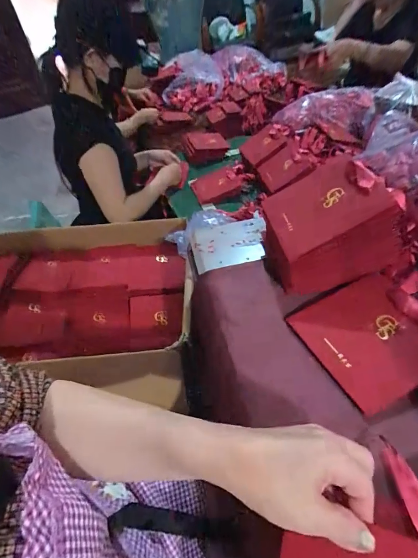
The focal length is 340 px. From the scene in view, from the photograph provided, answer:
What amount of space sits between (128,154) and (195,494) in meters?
1.043

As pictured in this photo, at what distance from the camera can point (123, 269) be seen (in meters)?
0.861

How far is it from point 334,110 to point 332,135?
223 mm

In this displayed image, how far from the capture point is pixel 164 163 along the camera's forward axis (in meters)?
1.264

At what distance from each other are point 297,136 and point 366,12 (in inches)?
28.95

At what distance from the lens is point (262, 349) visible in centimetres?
44.1

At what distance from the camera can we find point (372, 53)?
1.615 meters

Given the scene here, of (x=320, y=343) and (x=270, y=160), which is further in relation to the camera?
(x=270, y=160)

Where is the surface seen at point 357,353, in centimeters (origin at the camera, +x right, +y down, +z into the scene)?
(17.1, 8.5, 39.0)

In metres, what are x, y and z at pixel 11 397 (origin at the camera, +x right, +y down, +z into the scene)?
(-0.153, 0.092, 0.264)

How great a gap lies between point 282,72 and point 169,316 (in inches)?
55.89

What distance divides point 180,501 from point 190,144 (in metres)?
1.164

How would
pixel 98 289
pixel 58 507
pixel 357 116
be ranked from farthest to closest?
pixel 357 116 → pixel 98 289 → pixel 58 507

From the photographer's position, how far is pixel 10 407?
26.0 cm

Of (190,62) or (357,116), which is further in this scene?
(190,62)

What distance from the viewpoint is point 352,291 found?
43.0 cm

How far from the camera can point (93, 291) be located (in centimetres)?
76.9

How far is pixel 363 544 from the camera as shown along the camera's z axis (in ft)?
0.739

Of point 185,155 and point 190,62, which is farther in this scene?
point 190,62

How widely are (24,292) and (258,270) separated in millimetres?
545

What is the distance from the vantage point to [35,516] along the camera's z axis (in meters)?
0.193

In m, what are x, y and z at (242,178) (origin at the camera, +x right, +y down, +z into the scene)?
(0.114, -0.341, 1.152)

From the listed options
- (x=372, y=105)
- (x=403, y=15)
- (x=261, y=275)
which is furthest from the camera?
(x=403, y=15)
